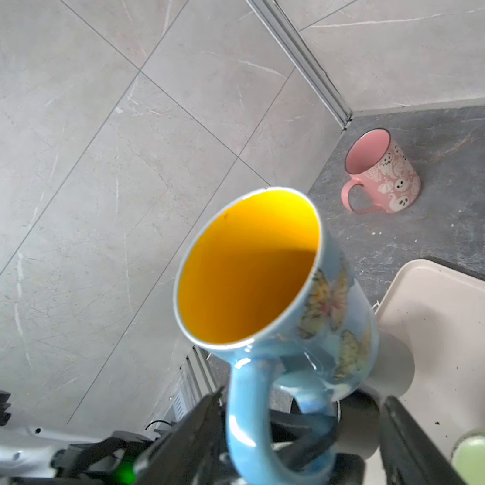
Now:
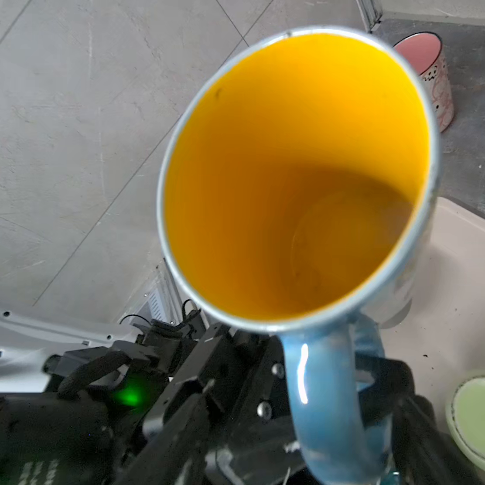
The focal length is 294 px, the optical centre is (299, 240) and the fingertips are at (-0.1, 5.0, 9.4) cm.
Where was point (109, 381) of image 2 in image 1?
[107, 466]
